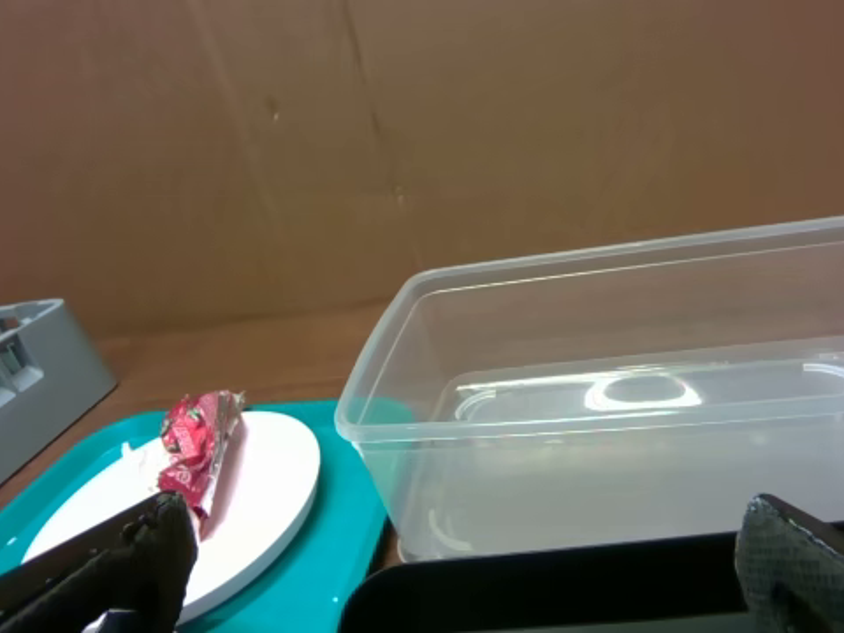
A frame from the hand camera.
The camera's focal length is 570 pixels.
* **sideways alignment to the tray at pixel (294, 598):** Left: 9 centimetres
* **the tray at pixel (294, 598) ahead of fingertips along the gripper's pointing direction:** 15 centimetres
